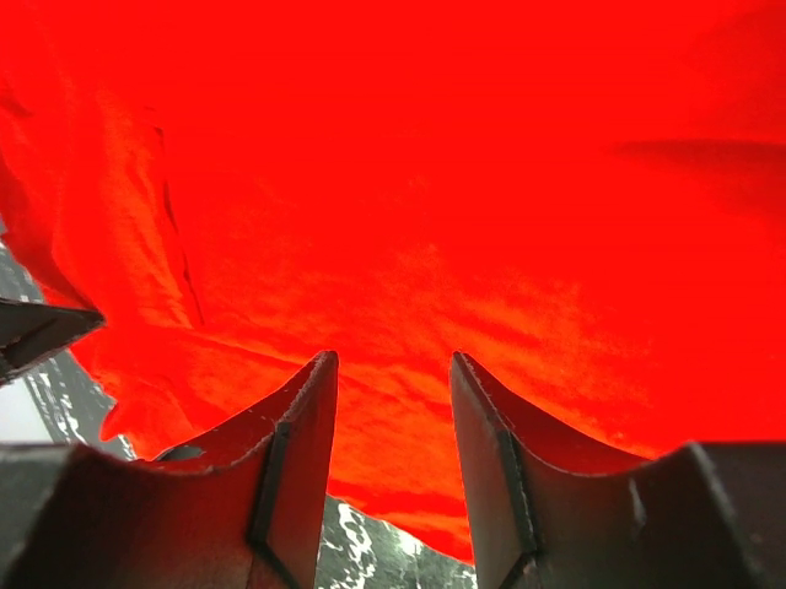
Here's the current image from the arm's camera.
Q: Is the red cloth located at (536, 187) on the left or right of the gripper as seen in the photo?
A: Right
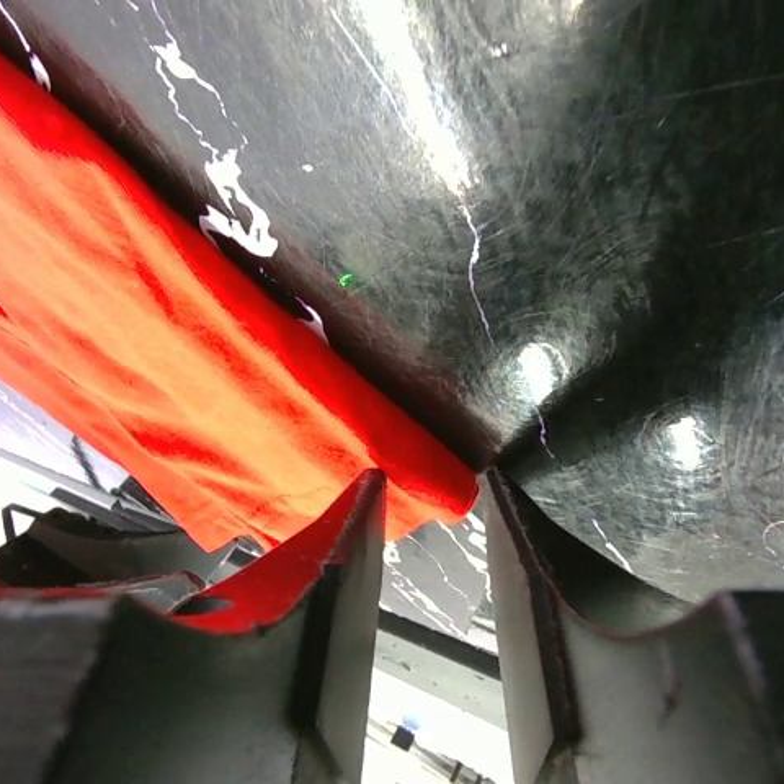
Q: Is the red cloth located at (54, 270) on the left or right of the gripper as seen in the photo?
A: Left
